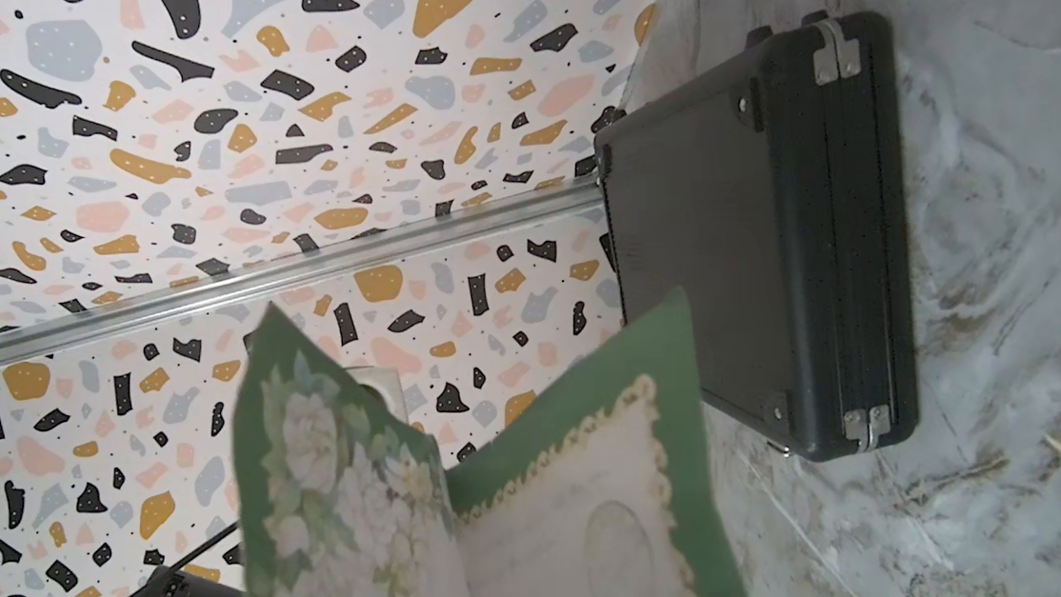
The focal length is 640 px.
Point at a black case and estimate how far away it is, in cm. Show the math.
Pixel: (750, 173)
Endpoints: (741, 53), (768, 438)
Span in the image = √((768 − 741)² + (438 − 53)²) = 386 px
True span ≈ 19.9 cm
Depth = focal length × true span / span in the image = 640 × 19.9 / 386 = 33.0 cm
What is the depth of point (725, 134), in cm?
35.5
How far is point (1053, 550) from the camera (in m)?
0.28
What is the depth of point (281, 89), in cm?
56.0
